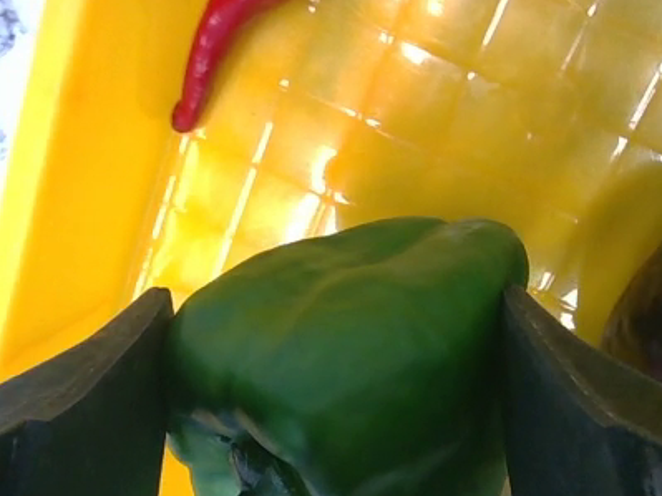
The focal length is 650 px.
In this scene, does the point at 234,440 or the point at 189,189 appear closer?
the point at 234,440

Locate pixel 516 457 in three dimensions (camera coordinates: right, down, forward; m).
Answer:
(0.034, 0.038, 0.119)

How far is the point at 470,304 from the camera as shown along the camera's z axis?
12.3 cm

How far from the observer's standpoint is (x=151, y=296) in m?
0.14

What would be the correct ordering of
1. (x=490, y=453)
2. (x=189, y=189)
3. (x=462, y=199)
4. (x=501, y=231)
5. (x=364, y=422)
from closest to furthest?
(x=364, y=422)
(x=490, y=453)
(x=501, y=231)
(x=462, y=199)
(x=189, y=189)

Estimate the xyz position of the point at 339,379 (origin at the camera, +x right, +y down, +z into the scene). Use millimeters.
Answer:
(1, 20, 102)

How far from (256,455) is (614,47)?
14.8 centimetres

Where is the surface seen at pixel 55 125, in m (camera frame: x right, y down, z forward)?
(-0.069, -0.031, 0.165)

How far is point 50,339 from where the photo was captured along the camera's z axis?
0.21 meters

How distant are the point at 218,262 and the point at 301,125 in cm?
5.8

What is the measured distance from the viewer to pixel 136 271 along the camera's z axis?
23.8cm

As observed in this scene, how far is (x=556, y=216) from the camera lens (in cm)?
19.7

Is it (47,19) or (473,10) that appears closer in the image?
(47,19)

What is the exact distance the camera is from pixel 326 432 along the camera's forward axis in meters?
0.10

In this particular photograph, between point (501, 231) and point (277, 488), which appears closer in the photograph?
point (277, 488)

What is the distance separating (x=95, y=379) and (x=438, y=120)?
0.14 meters

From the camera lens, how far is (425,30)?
19.1 cm

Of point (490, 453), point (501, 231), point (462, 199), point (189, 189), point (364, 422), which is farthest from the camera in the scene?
point (189, 189)

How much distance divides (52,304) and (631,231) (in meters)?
0.18

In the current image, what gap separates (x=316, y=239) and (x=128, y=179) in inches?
3.53

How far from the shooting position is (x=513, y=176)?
0.20 meters

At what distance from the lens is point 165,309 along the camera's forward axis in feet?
0.44

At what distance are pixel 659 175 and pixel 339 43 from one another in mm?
104
